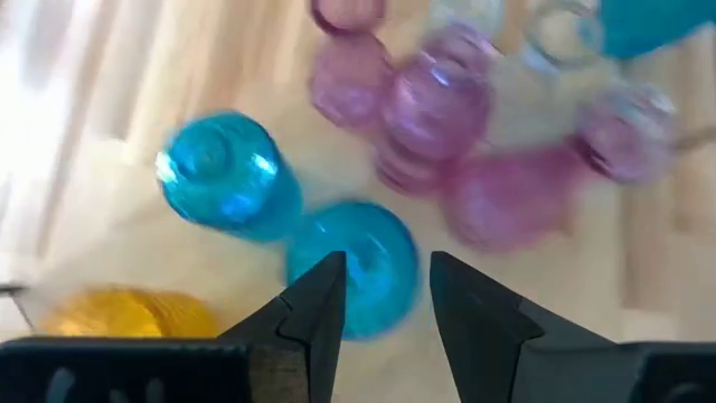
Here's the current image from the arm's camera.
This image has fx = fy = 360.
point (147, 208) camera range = 0.31 m
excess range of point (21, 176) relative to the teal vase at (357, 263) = 0.15 m
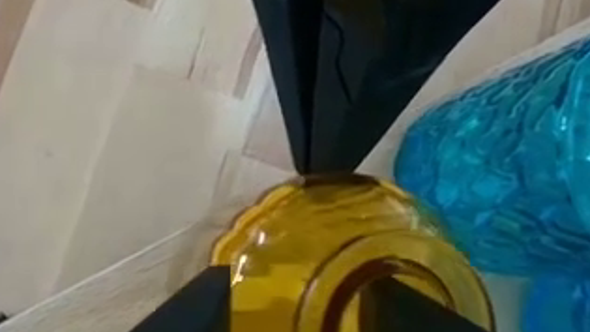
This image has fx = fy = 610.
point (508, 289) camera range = 0.22 m
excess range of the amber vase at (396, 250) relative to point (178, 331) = 0.04 m
